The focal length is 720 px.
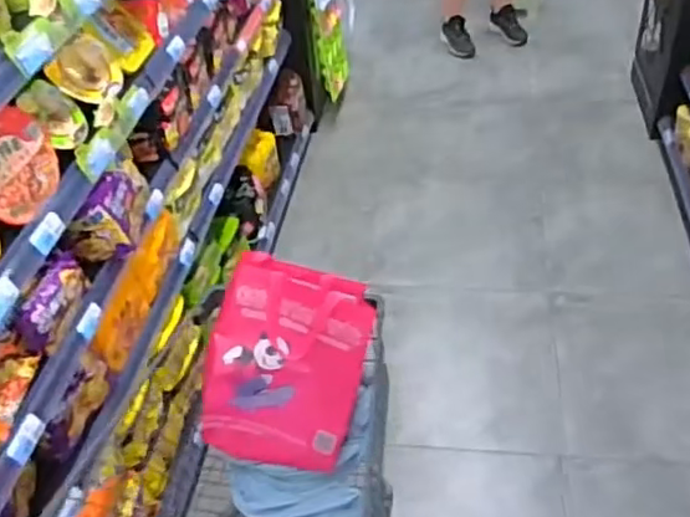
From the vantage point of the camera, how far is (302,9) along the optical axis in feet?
9.271

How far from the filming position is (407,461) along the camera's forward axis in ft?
6.494

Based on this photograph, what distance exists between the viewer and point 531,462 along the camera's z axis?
6.299 feet

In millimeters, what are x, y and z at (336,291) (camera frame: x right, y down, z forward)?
(-14, 57, 1254)

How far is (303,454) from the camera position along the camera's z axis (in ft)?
4.287

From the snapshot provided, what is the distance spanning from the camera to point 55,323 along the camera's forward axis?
129.3cm

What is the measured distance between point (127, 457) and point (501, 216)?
1686mm

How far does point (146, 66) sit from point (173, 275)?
0.502 m

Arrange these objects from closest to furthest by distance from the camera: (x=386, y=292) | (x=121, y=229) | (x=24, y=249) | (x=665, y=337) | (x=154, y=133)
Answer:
1. (x=24, y=249)
2. (x=121, y=229)
3. (x=154, y=133)
4. (x=665, y=337)
5. (x=386, y=292)

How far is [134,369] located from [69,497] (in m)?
0.327

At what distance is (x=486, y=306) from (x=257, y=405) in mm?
1187

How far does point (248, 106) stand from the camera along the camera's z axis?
2.357 meters

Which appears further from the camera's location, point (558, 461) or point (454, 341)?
point (454, 341)

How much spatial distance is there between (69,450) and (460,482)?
1.014 m

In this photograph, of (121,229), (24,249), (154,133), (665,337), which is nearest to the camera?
(24,249)

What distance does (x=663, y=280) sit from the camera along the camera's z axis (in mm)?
2191

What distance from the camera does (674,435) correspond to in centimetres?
190.4

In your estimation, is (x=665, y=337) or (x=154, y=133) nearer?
(x=154, y=133)

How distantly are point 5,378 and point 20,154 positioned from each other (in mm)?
369

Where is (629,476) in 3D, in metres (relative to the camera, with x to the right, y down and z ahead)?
(0.735, 0.563, 1.844)

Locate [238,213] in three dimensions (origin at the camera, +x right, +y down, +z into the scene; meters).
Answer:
(-0.338, -0.144, 2.313)

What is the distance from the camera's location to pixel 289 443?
1.305 meters
